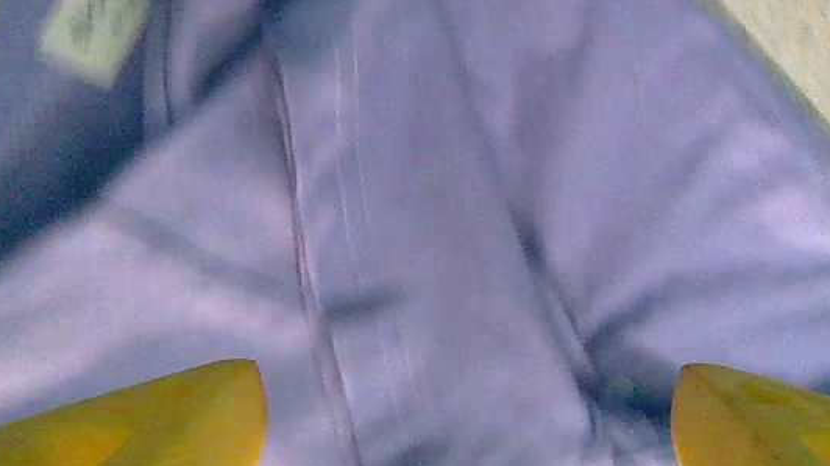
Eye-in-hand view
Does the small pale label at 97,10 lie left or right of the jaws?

left

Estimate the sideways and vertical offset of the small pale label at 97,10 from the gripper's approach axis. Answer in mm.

84 to the left and 44 up

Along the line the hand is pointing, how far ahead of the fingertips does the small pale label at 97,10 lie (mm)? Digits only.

69

